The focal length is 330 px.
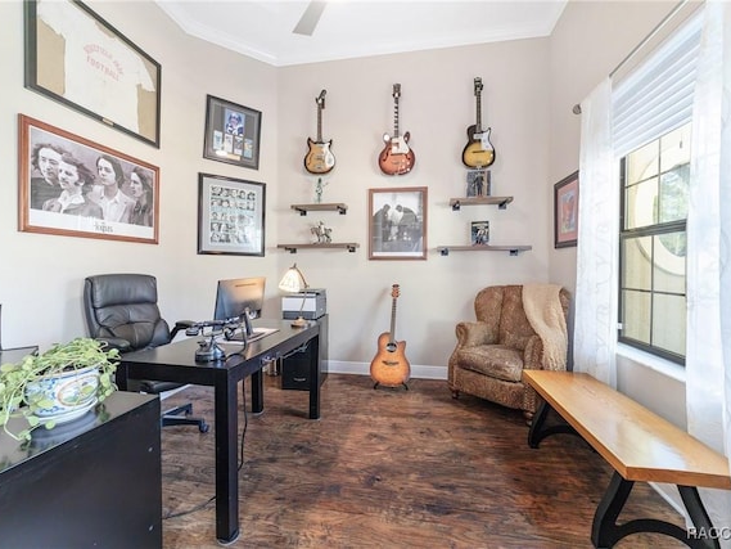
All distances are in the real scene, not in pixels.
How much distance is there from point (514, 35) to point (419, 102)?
1.02 metres

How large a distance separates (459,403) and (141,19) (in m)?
3.89

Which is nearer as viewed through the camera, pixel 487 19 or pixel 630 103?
pixel 630 103

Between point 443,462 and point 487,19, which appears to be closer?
point 443,462

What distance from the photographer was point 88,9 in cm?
218

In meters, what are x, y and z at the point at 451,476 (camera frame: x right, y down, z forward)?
(0.45, 1.06, 1.75)

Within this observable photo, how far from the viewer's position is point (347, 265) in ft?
11.5

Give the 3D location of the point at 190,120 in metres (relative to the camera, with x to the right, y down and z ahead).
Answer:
(-1.56, -1.38, 3.03)

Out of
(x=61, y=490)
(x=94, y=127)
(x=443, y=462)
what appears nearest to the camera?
(x=61, y=490)

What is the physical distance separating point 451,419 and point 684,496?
4.40ft

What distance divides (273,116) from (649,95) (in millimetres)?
3158

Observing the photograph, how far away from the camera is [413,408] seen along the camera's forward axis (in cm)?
260

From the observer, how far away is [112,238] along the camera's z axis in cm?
238

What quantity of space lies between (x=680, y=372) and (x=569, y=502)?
81cm

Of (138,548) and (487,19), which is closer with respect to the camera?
(138,548)

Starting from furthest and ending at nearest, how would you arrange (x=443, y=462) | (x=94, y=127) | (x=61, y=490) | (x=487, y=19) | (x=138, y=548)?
1. (x=487, y=19)
2. (x=94, y=127)
3. (x=443, y=462)
4. (x=138, y=548)
5. (x=61, y=490)

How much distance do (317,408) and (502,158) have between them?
2.76m

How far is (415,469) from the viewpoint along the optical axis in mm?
1805

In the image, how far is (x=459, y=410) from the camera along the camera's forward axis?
8.39ft

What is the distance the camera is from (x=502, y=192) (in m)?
3.19

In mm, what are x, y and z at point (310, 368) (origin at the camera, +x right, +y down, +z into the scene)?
(-404, 692, 2477)

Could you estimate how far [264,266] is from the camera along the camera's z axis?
11.6ft

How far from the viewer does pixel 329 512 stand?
149cm
